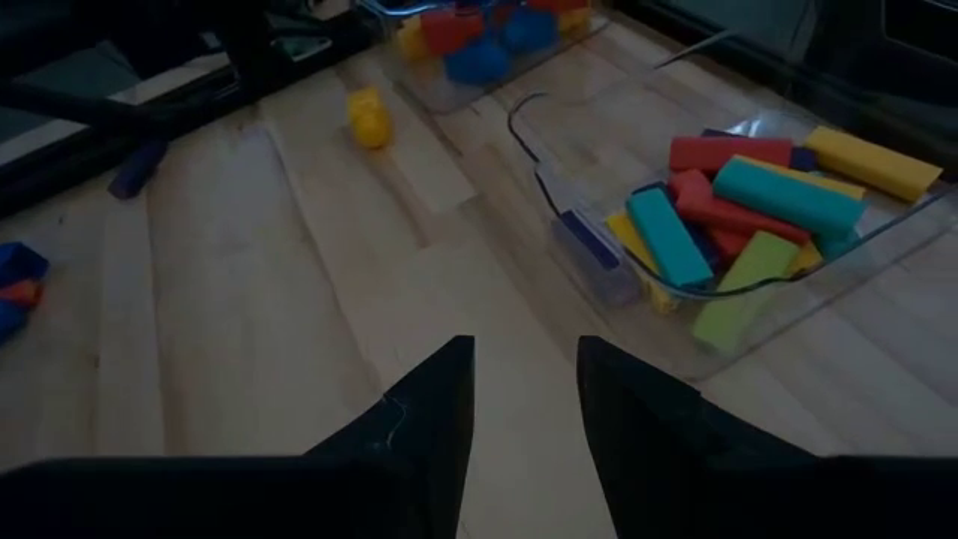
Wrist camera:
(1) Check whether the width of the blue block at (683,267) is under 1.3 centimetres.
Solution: no
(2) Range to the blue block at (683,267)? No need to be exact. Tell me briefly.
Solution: Somewhere near 28 centimetres.
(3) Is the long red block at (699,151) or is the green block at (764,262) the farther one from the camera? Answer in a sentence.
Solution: The long red block is the farther one.
